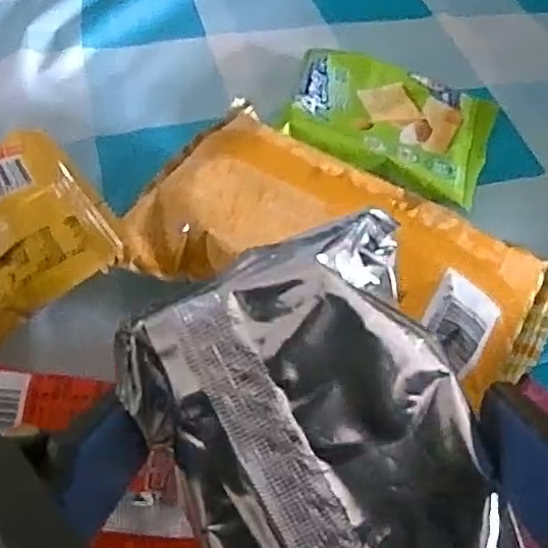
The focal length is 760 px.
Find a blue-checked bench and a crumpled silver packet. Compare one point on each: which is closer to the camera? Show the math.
Blue-checked bench: at (226, 20), depth: about 33.2 cm
Crumpled silver packet: at (318, 428), depth: about 12.1 cm
Comparison: 12.1 < 33.2
Closer to the camera: crumpled silver packet
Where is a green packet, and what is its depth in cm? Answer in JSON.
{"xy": [389, 127], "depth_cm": 27.6}
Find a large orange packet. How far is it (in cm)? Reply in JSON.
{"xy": [287, 204], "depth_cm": 20.7}
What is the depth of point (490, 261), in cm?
21.2
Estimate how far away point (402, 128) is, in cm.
27.6
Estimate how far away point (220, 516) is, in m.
0.12
